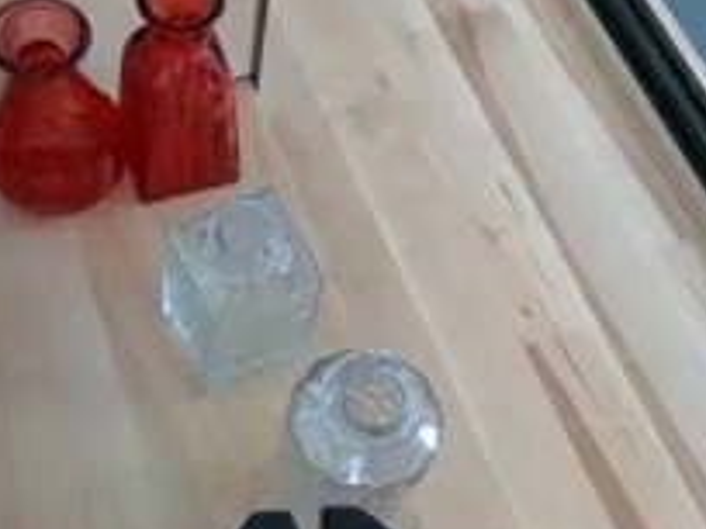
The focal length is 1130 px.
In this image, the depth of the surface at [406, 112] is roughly 657 millimeters.
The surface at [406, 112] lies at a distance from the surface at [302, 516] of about 301 millimeters.
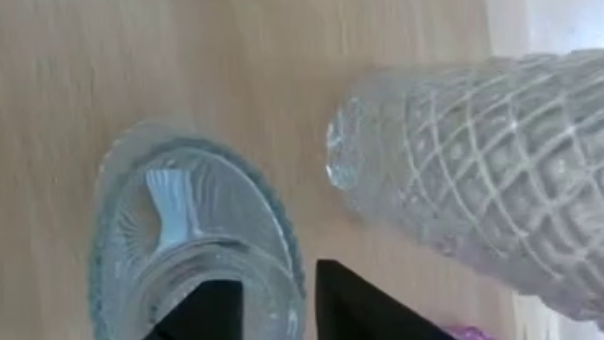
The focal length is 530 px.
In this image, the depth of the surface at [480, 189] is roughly 116 millimeters.
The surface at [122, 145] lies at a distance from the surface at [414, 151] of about 85 millimeters.
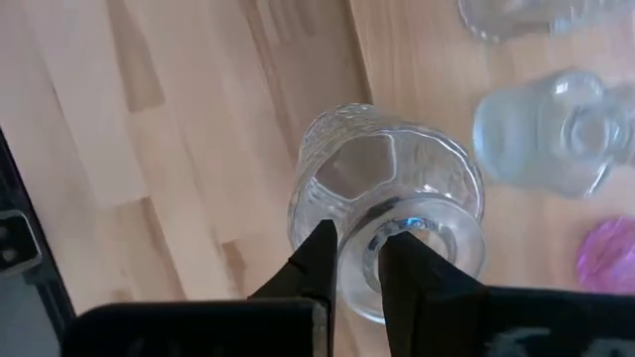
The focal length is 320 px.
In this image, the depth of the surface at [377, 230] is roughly 100 millimeters.
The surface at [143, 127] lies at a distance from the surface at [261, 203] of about 116 millimeters.
